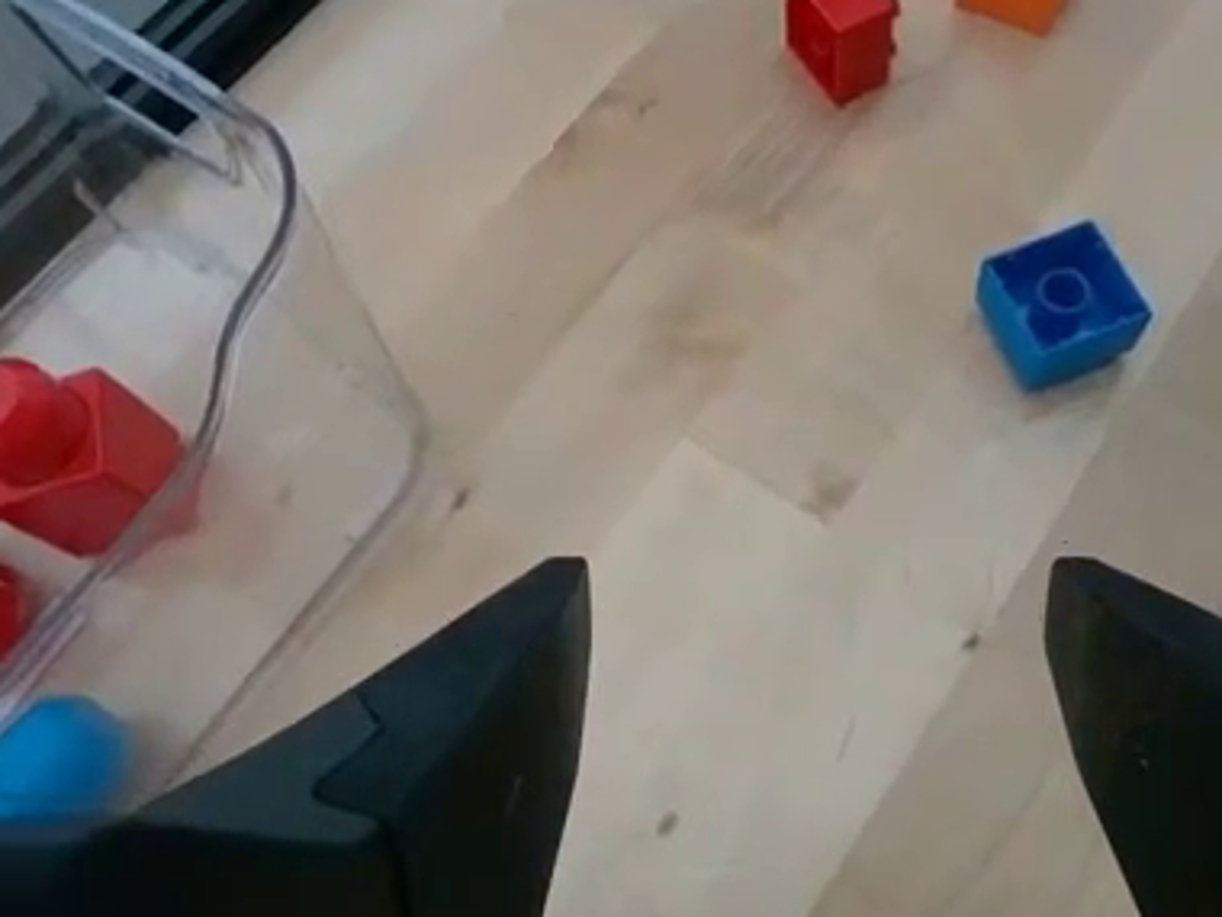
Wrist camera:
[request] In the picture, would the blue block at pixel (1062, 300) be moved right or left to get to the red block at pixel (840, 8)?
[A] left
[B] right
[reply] A
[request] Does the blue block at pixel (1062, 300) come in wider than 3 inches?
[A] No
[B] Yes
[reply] A
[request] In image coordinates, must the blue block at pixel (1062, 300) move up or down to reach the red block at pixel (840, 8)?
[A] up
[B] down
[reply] A
